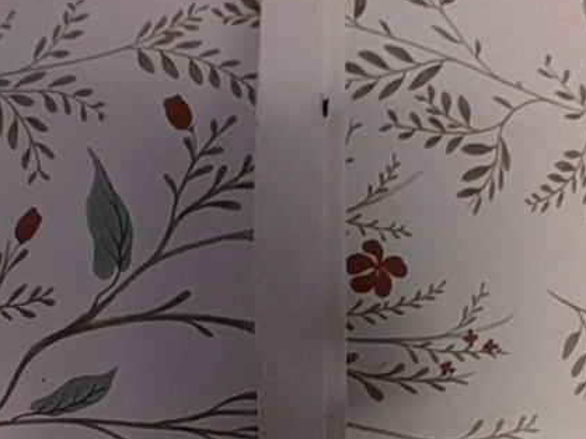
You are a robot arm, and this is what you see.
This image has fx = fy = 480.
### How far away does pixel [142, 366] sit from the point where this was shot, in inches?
4.5 in

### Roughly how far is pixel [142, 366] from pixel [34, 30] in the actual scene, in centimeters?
10.0 cm

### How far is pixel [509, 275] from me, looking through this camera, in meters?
0.118 m

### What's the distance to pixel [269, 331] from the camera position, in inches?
4.4 in

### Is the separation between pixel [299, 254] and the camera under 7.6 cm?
No

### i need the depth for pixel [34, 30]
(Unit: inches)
4.7 in

